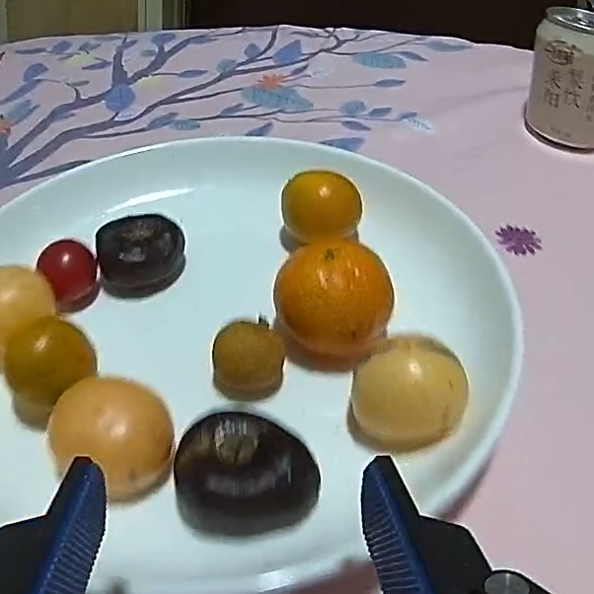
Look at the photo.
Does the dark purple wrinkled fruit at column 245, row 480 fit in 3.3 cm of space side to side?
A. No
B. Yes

A

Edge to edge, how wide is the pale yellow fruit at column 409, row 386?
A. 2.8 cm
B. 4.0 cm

B

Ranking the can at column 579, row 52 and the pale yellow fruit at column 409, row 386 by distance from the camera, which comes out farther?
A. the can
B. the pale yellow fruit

A

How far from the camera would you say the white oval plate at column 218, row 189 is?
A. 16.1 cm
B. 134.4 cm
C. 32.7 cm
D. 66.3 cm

C

